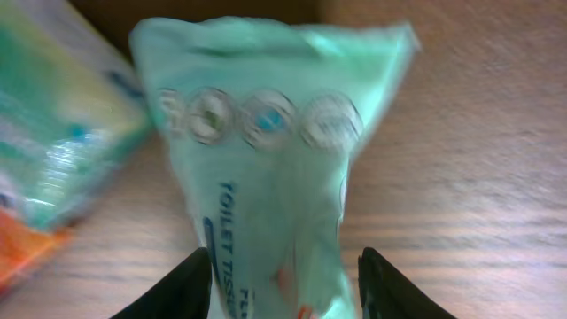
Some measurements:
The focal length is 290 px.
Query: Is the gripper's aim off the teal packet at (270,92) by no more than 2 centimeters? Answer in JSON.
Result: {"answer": false}
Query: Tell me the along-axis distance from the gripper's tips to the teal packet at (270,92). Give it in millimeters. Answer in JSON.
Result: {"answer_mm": 21}
